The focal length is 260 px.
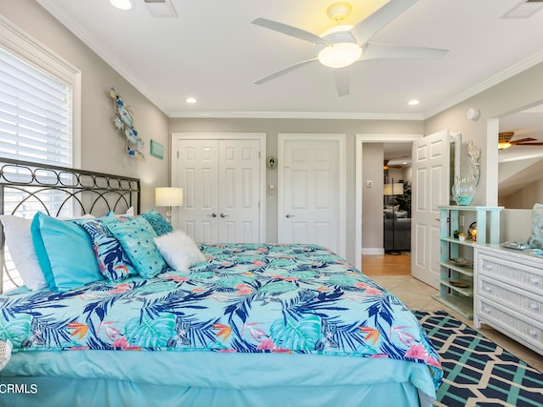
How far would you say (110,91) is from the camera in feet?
7.64

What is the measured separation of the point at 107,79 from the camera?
2343 mm

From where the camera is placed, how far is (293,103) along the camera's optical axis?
3592 millimetres

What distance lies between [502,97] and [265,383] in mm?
3504

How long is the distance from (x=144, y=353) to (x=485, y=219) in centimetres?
327

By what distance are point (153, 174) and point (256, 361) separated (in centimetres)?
286

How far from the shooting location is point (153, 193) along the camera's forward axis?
3374mm

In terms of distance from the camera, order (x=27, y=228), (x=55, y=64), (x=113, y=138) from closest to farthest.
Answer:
(x=27, y=228) < (x=55, y=64) < (x=113, y=138)

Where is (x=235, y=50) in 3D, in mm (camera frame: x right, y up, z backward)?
(-323, 1347, -2293)

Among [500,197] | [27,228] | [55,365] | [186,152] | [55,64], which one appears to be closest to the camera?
[55,365]

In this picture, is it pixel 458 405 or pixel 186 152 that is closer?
pixel 458 405

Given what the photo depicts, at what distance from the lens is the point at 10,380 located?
3.83ft

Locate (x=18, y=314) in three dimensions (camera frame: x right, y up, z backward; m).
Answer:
(-1.16, -0.51, -1.14)

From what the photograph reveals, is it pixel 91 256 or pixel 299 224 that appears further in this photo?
pixel 299 224

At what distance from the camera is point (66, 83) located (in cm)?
184

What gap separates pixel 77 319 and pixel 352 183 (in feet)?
12.2

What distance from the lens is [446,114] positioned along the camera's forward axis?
3.69 metres

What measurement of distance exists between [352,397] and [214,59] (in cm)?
271

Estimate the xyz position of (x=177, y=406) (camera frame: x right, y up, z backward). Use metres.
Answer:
(-0.43, -0.92, -1.17)

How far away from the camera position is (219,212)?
4.00 m

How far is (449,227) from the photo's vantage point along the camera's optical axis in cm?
333

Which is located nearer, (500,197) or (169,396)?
(169,396)

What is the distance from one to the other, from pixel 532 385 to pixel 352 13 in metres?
2.71
